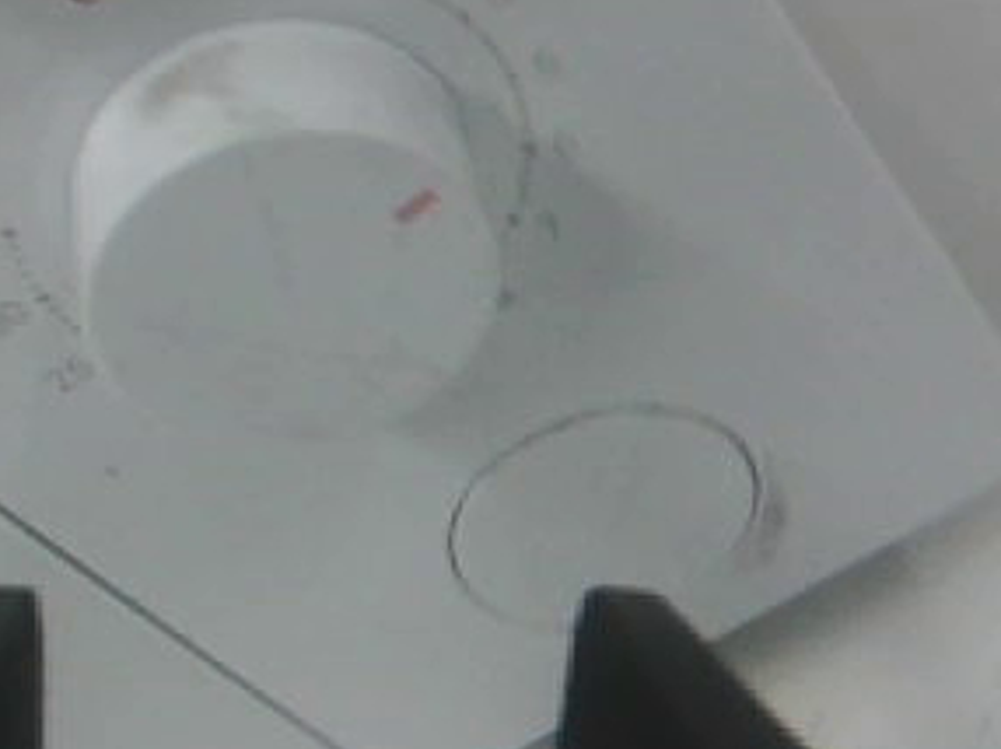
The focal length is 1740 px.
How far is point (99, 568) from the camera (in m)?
0.19
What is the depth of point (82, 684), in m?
0.20
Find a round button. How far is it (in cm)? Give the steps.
Position in the image: (596, 512)
Edges: (448, 544), (756, 479)
Size in the image = √((756 − 448)² + (544 − 479)²) = 315 px
True size ≈ 3.5 cm
Depth = focal length × true size / size in the image = 1740 × 3.5 / 315 = 19.3 cm
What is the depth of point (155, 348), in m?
0.15
